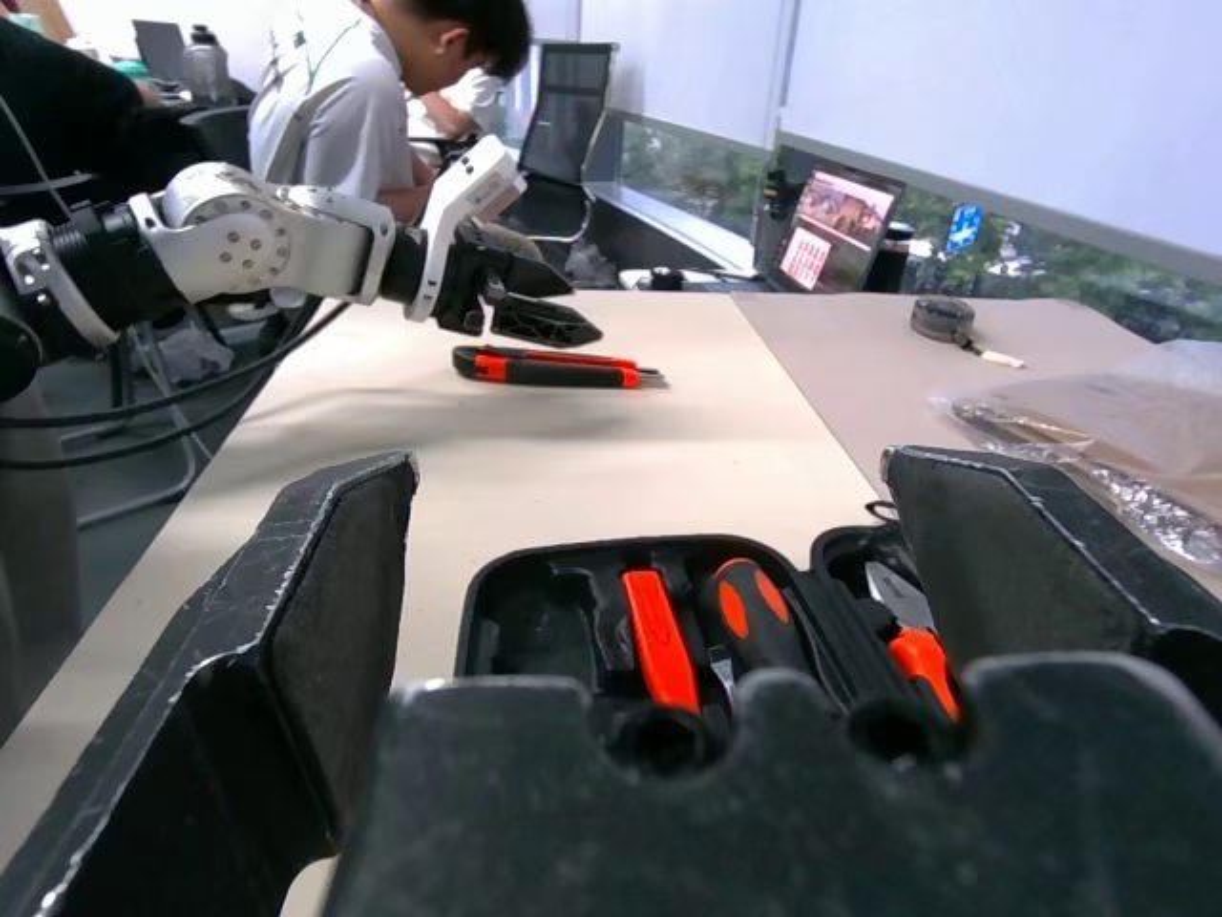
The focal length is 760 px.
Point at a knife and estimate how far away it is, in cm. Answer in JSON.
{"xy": [554, 369], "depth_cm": 54.1}
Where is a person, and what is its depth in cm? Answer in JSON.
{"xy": [380, 94], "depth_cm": 103.8}
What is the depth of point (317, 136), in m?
1.034
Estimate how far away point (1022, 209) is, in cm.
90.5
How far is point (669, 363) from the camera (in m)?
0.608
